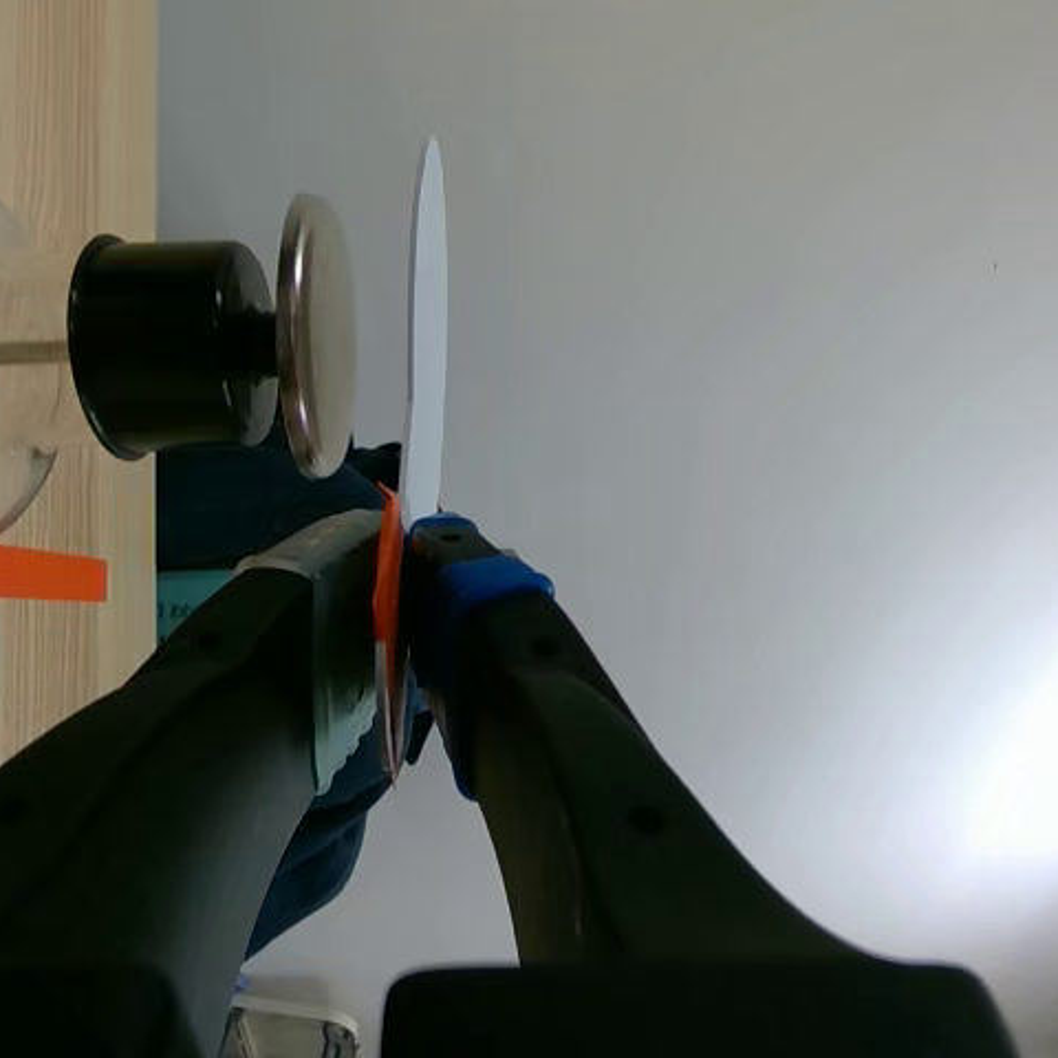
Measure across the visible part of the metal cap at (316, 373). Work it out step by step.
Real span ~ 4.8 cm
Endpoints: (316, 197), (316, 477)
Span in pixels = 477 - 197 = 280 px
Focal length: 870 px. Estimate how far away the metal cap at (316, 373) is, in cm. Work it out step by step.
Distance = focal length * real span / span in pixels = 870 * 4.8 / 280 = 14.9 cm
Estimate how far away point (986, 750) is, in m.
1.412
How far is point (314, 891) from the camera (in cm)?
62.1
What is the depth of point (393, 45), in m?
0.801
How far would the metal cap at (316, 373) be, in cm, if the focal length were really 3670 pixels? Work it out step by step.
Distance = focal length * real span / span in pixels = 3670 * 4.8 / 280 = 62.9 cm
